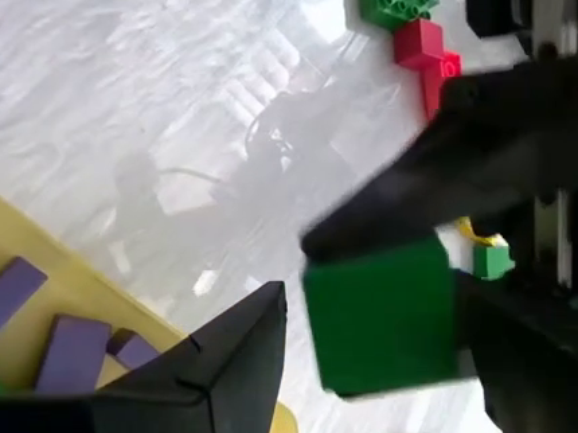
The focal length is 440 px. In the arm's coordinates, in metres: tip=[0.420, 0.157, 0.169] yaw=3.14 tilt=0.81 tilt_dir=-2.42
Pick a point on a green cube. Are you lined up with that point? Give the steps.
Green cube: at (379, 295)
Where the gripper would land, going straight down: (375, 309)
Gap right in the image ≈ -0.007 m
Gap up in the image ≈ 0.003 m
Image right, in the arm's axes = (cos(yaw), sin(yaw)) = (cos(3.14), sin(3.14)) = (-1.000, 0.002)
Image up, in the arm's axes = (-sin(yaw), cos(yaw)) = (-0.002, -1.000)
Move = gap right · image right + gap up · image up = -0.007 · (-1.000, 0.002) + 0.003 · (-0.002, -1.000) = (0.007, -0.003) m
New position = tip + move = (0.420, 0.157) + (0.007, -0.003) = (0.427, 0.154) m
Length of the move = √(0.007² + (-0.003)²) = 0.008 m
Lined up (within 0.02 m)? 0.008 < 0.02, so yes
